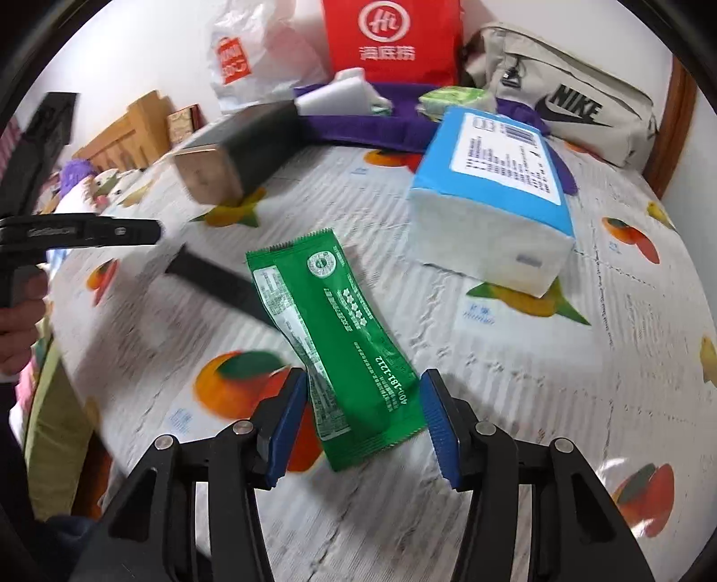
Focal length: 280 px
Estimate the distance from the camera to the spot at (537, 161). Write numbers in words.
fourteen centimetres
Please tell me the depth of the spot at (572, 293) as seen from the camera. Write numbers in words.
fifteen centimetres
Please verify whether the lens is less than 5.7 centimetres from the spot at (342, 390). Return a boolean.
false
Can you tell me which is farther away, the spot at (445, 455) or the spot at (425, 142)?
the spot at (425, 142)
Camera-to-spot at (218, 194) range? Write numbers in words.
twenty-two centimetres
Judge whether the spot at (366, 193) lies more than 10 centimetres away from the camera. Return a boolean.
true
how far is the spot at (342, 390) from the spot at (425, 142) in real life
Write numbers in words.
twenty-four centimetres
